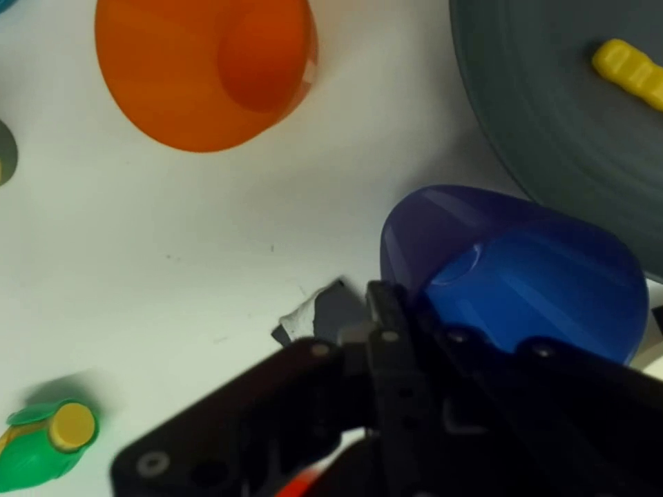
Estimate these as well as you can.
Query: Work out how far point 222,300 is from the camera's viewpoint.
Result: Somewhere near 27.5 cm.
Query: Find the distance between point 576,41 and the camera.
Result: Maybe 21.0 cm.
Query: Now find how far point 328,51 is from point 79,357.
Result: Looks like 23.0 cm.
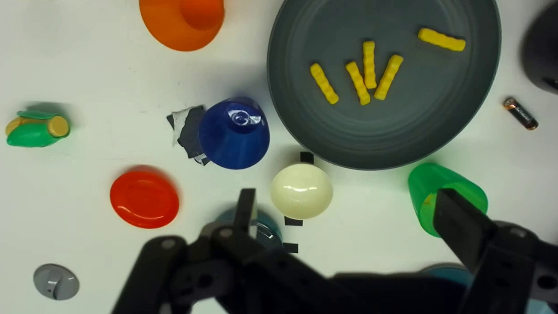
Query: Work out how far point 525,185 is from the camera's viewpoint.
Result: Somewhere near 44.8 cm.
Query: Find the distance between point 403,161 and the camera.
Result: Maybe 40.7 cm.
Query: Now find how far point 403,161 is from point 525,185.
Result: Looks like 18.9 cm.
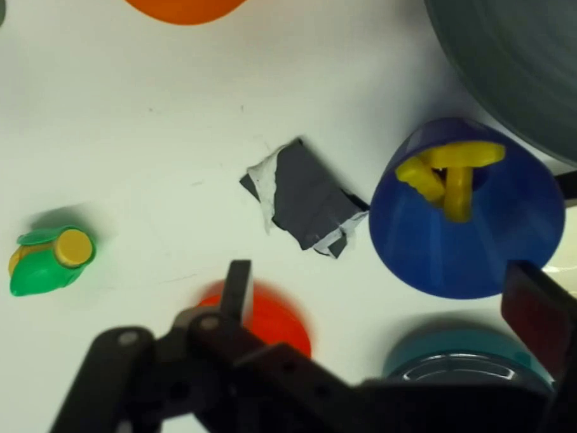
Query: Work out how far point 192,49 is from the camera's viewpoint.
Result: Somewhere near 26.9 cm.
Query: Find the distance between point 400,292 and the camera.
Result: Maybe 31.1 cm.
Query: Now find how far point 1,133 is from point 196,124.
Result: Looks like 14.8 cm.
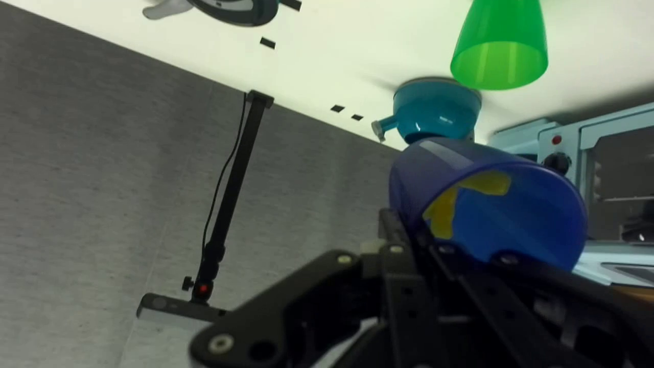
Query: Work out how far point 40,134 is from the camera's viewpoint.
Result: Somewhere near 97.7 cm.
Query: Find the distance between point 345,338 and the camera.
Result: Maybe 12.0 cm.
Query: Now find how far point 497,204 is from point 333,214.
Result: Looks like 105.0 cm.
